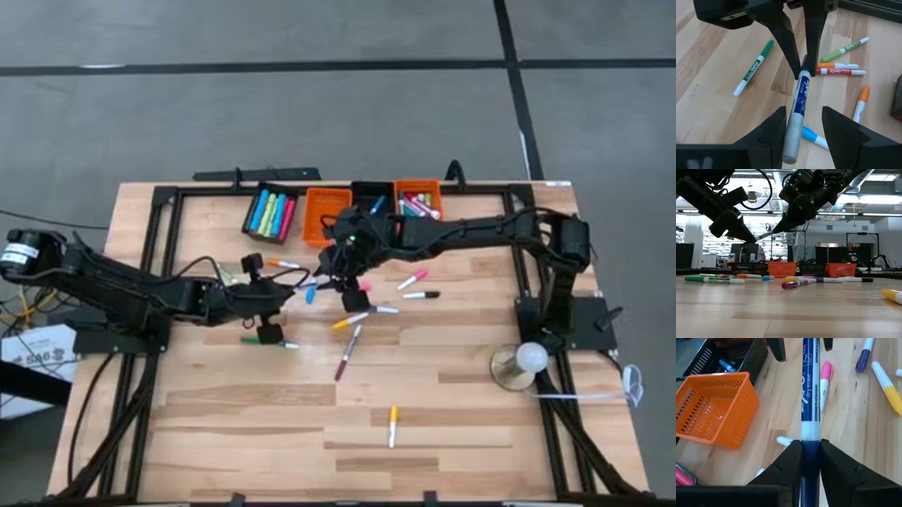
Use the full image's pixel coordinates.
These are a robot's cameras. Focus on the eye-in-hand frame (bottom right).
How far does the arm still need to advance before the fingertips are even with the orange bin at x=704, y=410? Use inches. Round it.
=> 9
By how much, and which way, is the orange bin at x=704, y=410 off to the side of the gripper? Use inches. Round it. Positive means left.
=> +7
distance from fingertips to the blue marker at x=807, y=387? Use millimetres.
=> 36
